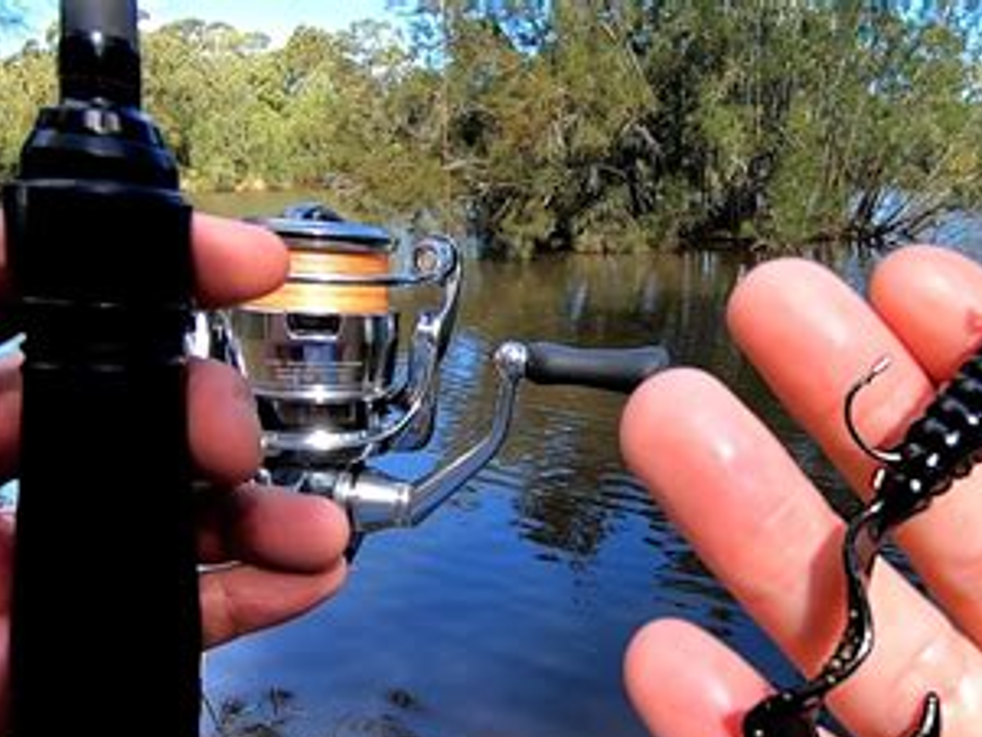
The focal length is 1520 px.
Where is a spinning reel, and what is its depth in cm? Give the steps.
Pixel: (370, 370)
Edge pixels: (197, 327), (631, 389)
Size in pixels = √((631 − 197)² + (389 − 327)²) = 438 px
Physical size ≈ 10.5 cm
Depth = focal length × physical size ÷ size in pixels = 1520 × 10.5 ÷ 438 = 36.4 cm
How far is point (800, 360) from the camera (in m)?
0.266
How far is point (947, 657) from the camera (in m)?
0.270
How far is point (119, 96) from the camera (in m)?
0.211
